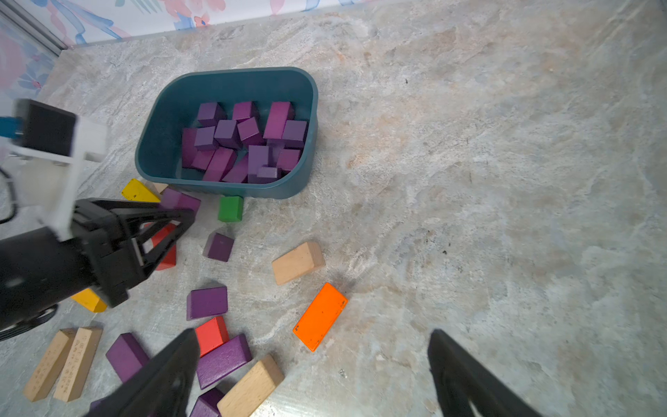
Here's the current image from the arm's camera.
### Are my fingertips within 16 in of the orange block at (311, 329)? Format: JSON
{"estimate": true}

### which one closer to gripper, the tan block at (302, 261) or the purple brick at (232, 355)? Format: JSON
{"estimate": "tan block"}

